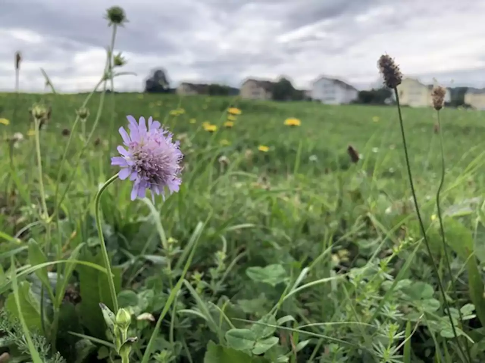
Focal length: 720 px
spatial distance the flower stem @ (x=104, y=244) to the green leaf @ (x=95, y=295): 3.2 inches.
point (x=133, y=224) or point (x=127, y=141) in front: Point (x=127, y=141).
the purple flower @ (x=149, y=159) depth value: 11.3 inches.
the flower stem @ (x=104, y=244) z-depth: 11.4 inches.
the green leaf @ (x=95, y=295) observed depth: 14.2 inches.
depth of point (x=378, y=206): 19.0 inches.
